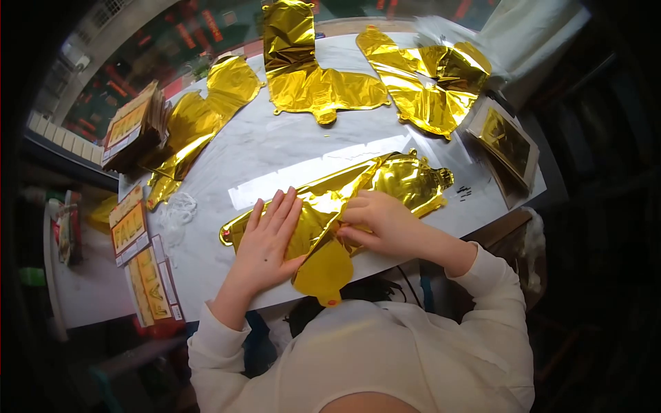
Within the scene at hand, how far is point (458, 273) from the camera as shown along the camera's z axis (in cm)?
27.9

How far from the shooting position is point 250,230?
0.34 metres

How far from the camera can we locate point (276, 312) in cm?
51.5

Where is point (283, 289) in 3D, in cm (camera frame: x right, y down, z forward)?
(-9.2, 11.9, 33.6)

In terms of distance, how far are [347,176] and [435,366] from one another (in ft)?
1.08

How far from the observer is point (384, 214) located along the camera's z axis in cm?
27.2

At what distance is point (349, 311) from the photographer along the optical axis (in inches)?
16.39

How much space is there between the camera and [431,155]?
0.38 m

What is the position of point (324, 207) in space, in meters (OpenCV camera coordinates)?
(-0.023, -0.020, 0.360)

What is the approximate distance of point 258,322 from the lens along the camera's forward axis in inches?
29.09

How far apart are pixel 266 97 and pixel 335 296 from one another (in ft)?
1.42

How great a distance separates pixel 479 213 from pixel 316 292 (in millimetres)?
360

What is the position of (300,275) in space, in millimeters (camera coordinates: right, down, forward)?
(-60, 91, 333)

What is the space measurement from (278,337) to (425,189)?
514mm

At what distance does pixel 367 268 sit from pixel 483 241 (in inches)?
23.87

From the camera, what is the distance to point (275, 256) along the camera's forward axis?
0.32 m

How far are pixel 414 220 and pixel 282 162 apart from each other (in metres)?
0.26

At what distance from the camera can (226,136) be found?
38.1 cm
